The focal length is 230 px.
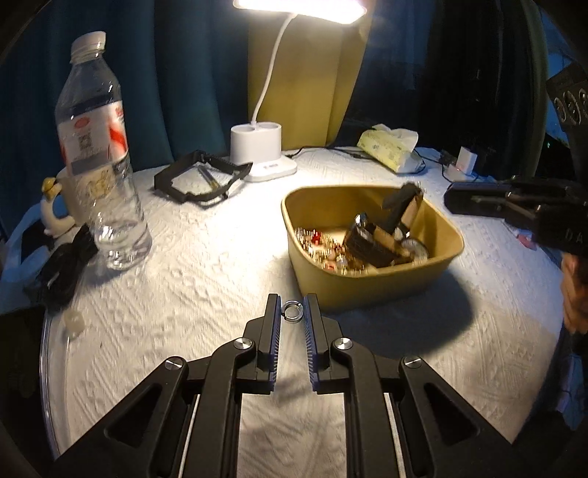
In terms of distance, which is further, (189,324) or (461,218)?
(461,218)

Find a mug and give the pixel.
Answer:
[74,195]

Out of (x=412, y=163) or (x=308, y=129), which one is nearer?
(x=412, y=163)

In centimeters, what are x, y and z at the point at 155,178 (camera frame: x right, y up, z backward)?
(-20.6, 9.3, -28.9)

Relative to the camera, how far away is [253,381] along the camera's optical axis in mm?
65

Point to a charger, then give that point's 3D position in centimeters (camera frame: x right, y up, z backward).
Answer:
(467, 162), at (41.4, 18.3, -38.8)

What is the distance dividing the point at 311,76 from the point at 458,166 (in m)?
0.401

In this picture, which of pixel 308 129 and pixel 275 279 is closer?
pixel 275 279

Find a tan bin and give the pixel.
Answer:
(368, 291)

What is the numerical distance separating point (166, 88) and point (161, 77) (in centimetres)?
2.3

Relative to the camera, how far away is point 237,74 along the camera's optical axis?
33.1 cm

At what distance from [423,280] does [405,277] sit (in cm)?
3.3

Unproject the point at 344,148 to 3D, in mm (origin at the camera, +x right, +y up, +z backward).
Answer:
(125, 215, -490)

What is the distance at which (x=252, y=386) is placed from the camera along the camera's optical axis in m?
0.065

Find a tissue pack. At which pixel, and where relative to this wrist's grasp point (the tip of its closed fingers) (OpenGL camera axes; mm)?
(391, 149), offset (195, 210, -251)

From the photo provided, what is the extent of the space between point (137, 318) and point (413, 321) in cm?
23.3

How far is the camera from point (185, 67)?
0.864ft

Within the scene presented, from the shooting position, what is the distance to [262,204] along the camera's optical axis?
287 millimetres

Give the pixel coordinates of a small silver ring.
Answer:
(292, 311)

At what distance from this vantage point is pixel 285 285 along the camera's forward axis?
7.48 inches

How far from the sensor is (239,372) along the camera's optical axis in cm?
6.8

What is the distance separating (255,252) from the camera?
21.9 cm

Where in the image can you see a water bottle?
[99, 158]
